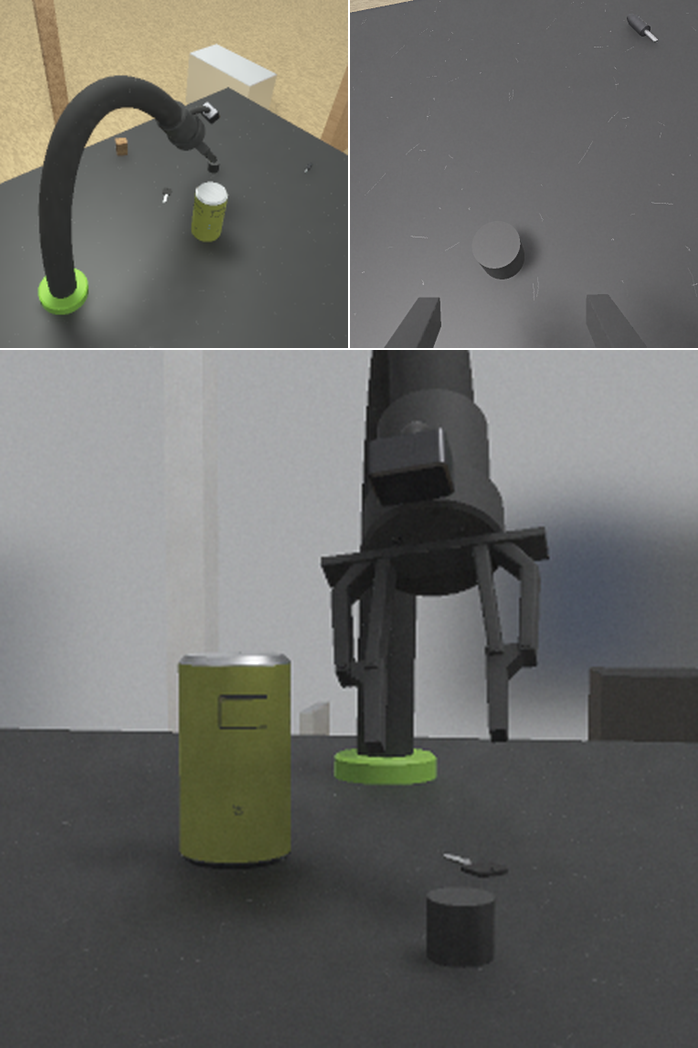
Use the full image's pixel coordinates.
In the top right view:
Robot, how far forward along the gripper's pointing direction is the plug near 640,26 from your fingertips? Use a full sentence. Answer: Measured along the approach axis, the fingertips are short of the plug near 640,26 by 0.208 m.
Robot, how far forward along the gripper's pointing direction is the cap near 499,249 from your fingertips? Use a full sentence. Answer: Measured along the approach axis, the fingertips are short of the cap near 499,249 by 0.075 m.
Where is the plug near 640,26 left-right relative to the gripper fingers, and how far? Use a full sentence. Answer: I need to move sideways to line up with the plug near 640,26, and the move is 0.123 m right.
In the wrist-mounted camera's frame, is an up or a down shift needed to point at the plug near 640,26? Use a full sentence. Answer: In the gripper's camera frame, the direction toward the plug near 640,26 is up.
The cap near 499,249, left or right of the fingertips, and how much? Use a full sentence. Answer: The TCP must translate sideways to align with the cap near 499,249, by 0.008 m left.
